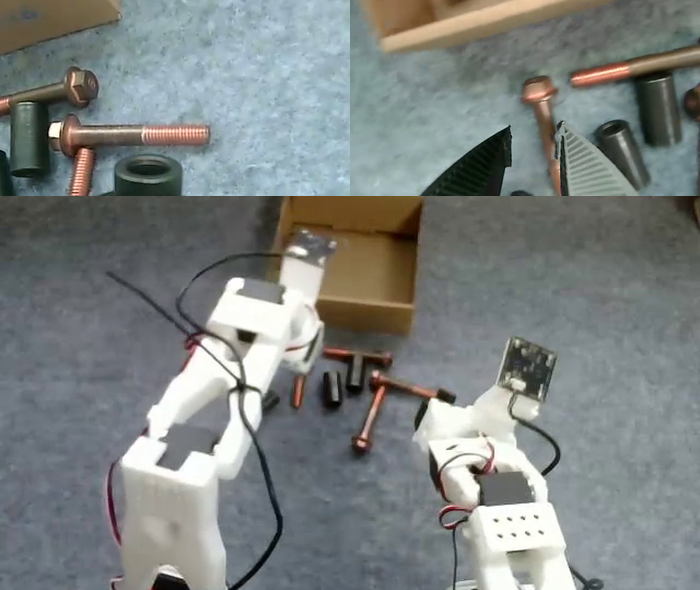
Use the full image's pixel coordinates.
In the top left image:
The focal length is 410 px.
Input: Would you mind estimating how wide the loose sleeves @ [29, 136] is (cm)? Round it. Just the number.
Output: 2
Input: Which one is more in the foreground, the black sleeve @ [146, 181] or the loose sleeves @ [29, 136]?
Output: black sleeve
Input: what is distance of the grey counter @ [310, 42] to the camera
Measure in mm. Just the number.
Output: 185
